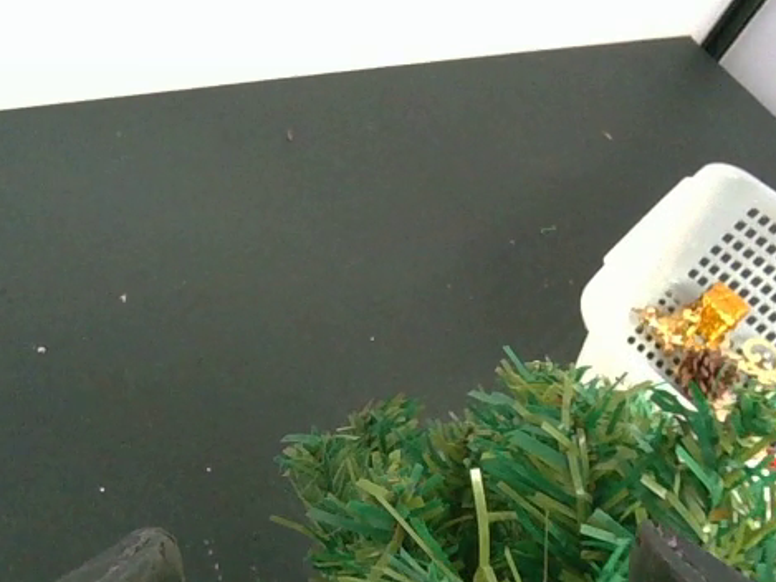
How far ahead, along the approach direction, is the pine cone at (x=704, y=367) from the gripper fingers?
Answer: Still 36.1 cm.
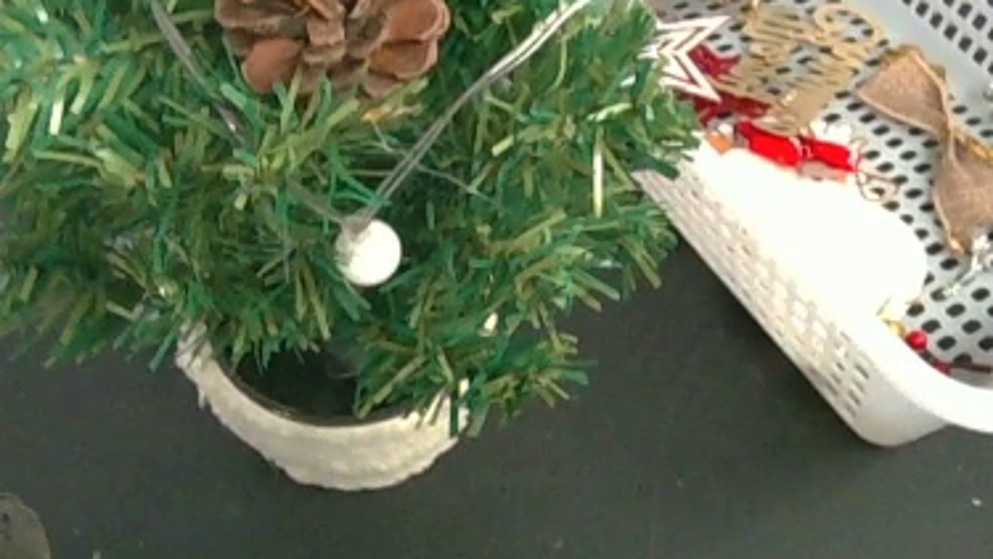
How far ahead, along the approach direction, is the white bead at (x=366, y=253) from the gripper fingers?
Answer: Still 13.5 cm.
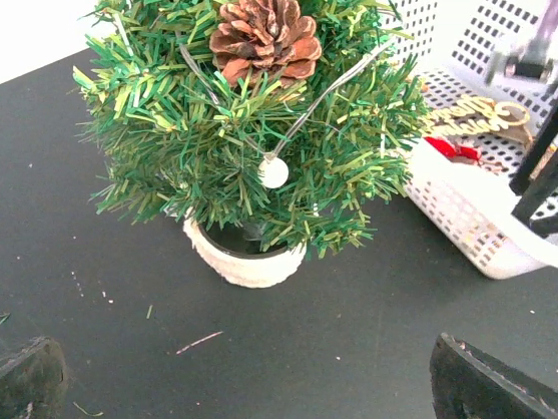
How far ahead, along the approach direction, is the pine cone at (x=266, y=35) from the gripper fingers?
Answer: Still 8.9 cm.
